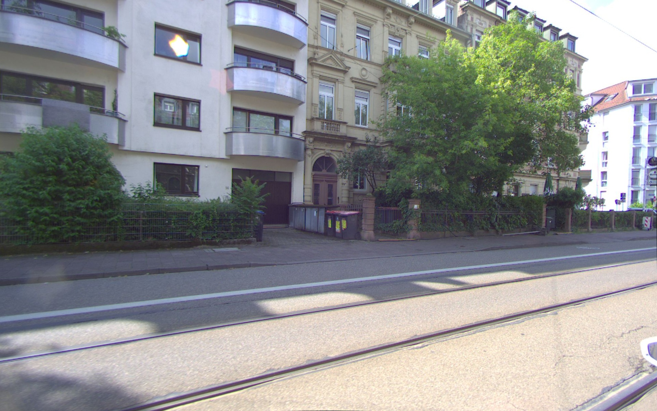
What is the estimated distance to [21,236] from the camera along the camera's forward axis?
8490 millimetres

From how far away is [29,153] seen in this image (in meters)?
8.19

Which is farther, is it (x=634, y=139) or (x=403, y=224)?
(x=634, y=139)

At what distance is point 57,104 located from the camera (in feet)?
39.0

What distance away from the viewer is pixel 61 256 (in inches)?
312

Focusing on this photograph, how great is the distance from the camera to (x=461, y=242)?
13.4m

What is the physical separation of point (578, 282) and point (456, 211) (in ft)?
31.5

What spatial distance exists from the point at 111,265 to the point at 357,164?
1161 centimetres

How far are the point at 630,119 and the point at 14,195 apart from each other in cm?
6067

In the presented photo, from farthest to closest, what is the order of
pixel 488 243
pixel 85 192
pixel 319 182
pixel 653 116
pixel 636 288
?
1. pixel 653 116
2. pixel 319 182
3. pixel 488 243
4. pixel 85 192
5. pixel 636 288

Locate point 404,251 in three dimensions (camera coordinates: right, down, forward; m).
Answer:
(2.41, 1.36, 11.07)

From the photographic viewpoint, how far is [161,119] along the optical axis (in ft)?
49.2

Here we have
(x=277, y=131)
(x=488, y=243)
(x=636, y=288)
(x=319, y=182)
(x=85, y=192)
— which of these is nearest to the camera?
(x=636, y=288)

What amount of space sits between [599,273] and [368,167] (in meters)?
10.8

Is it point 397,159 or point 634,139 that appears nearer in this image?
point 397,159

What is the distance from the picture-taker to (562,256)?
1059cm

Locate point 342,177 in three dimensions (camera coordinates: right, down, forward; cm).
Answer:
(68, -168, 1948)

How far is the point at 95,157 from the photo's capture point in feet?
28.9

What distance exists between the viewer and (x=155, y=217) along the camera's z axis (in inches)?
385

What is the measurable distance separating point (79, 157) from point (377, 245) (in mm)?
9071

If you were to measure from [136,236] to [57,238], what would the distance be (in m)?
1.79

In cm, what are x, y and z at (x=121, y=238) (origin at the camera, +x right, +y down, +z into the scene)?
(-584, 82, 939)

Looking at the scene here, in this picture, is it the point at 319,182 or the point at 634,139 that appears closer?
the point at 319,182
